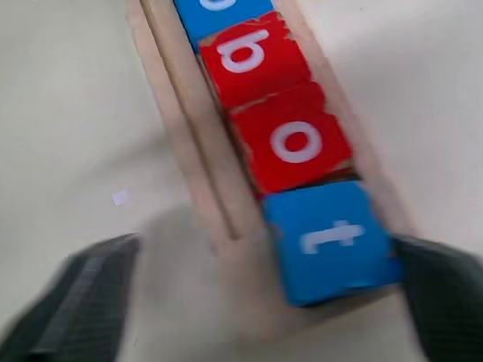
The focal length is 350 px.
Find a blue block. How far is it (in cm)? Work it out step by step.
Pixel: (332, 244)
Opposite edges: (318, 186), (346, 294)
Size in pixels = √((346 − 318)² + (294 − 186)²) = 112 px
Physical size ≈ 3.0 cm
Depth = focal length × physical size ÷ size in pixels = 350 × 3.0 ÷ 112 = 9.4 cm
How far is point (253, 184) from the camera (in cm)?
10.9
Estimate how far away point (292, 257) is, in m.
0.090
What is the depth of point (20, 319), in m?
0.062
